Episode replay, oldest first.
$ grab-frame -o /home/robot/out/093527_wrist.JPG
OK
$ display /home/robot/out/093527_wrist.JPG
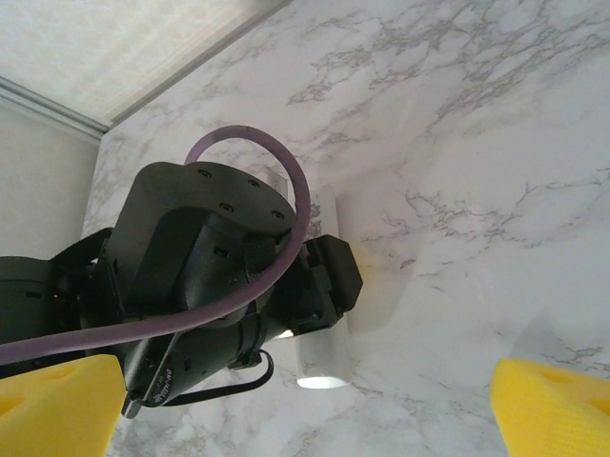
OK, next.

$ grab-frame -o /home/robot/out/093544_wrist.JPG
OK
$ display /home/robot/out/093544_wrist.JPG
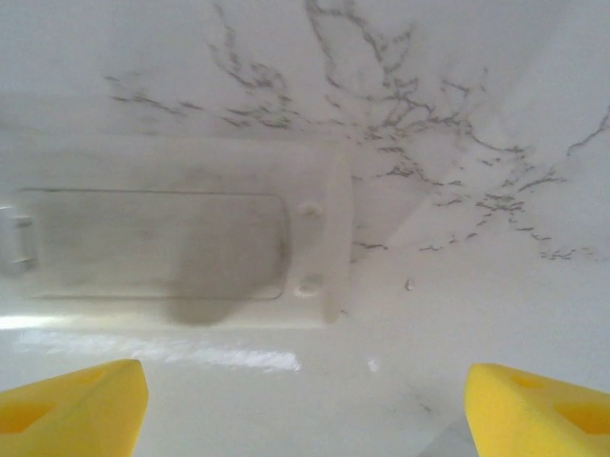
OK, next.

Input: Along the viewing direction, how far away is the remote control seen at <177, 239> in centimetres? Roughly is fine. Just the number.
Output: 9
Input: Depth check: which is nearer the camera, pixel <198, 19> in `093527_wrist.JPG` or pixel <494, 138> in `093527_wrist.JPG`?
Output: pixel <494, 138> in `093527_wrist.JPG`
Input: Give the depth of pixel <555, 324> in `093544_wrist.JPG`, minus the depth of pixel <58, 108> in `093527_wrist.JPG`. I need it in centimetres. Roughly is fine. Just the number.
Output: -66
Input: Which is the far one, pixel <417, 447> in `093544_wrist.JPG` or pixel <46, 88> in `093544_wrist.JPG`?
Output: pixel <417, 447> in `093544_wrist.JPG`
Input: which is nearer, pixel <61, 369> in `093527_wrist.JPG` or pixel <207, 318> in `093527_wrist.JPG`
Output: pixel <61, 369> in `093527_wrist.JPG`
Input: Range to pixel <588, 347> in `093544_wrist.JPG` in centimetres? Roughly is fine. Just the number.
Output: 13
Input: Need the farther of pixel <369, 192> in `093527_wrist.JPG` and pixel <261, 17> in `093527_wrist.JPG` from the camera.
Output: pixel <261, 17> in `093527_wrist.JPG`
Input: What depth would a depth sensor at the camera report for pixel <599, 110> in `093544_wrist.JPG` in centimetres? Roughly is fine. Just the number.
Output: 11
